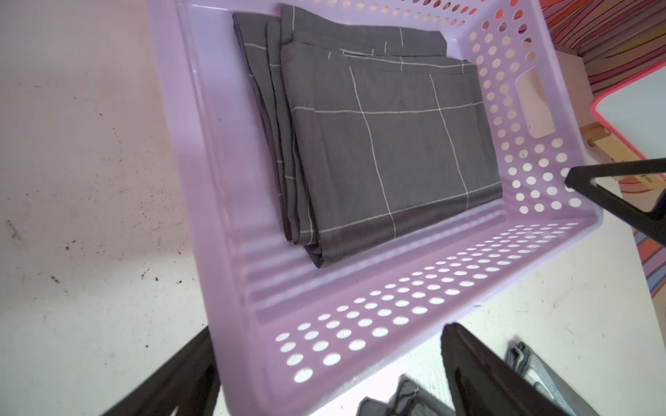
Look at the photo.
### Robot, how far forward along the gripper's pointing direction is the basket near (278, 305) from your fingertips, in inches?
About 2.2 inches

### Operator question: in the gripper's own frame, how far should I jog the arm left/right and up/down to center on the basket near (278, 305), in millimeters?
39 millimeters left, 49 millimeters down

